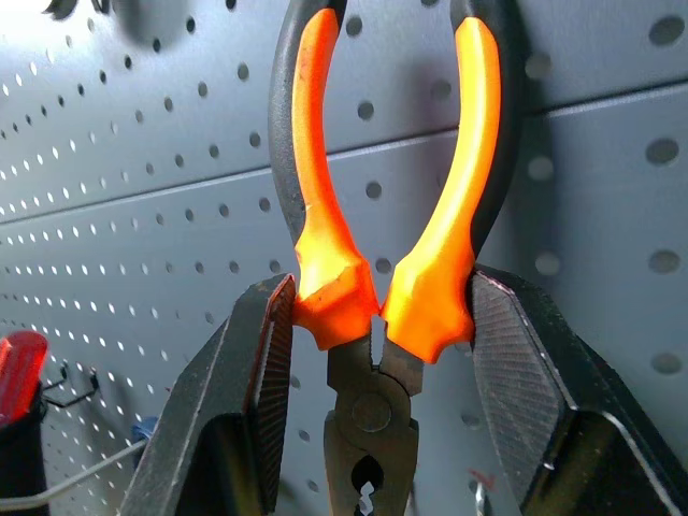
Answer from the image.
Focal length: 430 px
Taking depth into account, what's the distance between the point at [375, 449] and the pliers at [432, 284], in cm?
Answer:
3.8 cm.
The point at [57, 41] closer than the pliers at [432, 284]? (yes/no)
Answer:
No.
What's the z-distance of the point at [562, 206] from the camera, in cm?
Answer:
10.7 cm.
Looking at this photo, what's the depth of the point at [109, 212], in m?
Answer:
0.230 m.
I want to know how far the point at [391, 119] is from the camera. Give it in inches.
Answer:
5.0 in.
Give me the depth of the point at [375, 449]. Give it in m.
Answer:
0.091 m.
